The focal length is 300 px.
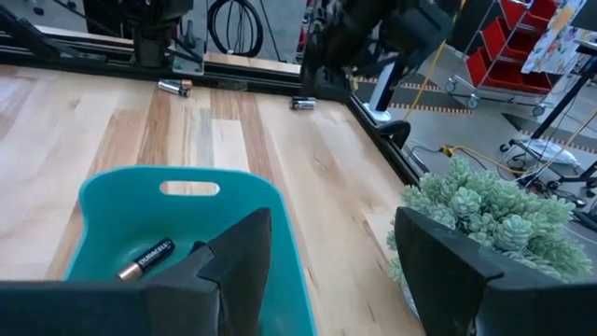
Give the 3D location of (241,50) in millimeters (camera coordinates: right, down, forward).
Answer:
(-281, -535, 1364)

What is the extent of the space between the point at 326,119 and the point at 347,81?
0.437 feet

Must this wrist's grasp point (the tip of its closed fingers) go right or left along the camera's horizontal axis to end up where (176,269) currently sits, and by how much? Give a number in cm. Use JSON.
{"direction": "left", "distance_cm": 3.8}

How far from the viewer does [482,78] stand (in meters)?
3.459

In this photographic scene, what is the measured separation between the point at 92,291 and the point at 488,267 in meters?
0.069

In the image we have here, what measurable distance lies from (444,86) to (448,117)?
29.57 inches

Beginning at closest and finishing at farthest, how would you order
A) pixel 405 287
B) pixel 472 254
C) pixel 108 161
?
pixel 472 254, pixel 405 287, pixel 108 161

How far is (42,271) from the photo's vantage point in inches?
9.16

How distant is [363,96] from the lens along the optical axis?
3065 millimetres

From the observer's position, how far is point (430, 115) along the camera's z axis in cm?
311.1

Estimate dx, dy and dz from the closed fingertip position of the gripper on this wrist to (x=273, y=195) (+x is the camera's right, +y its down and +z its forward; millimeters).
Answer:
(-35, 3, 140)

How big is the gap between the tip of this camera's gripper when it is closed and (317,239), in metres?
0.224

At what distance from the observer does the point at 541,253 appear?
20.8cm

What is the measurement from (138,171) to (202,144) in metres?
0.178

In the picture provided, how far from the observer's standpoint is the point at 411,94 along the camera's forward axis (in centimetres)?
339.8

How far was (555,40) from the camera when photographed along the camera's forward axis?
316.3 cm

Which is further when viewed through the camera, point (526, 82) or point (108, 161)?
point (526, 82)

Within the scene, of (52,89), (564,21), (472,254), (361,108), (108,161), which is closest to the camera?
(472,254)

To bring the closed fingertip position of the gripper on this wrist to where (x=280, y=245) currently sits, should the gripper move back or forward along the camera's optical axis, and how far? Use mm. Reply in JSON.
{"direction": "forward", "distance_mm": 121}

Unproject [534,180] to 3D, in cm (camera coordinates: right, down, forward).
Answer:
(190.5, 9.4, 245.9)

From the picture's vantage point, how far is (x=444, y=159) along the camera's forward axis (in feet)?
8.013

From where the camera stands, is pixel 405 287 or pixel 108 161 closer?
pixel 405 287

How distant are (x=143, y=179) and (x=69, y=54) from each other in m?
0.363

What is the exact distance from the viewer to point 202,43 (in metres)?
0.613

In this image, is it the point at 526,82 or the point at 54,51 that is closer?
the point at 54,51

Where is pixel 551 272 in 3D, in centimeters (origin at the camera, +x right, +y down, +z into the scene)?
(16.1, 6.7, 19.3)

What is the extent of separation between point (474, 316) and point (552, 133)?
3.966 m
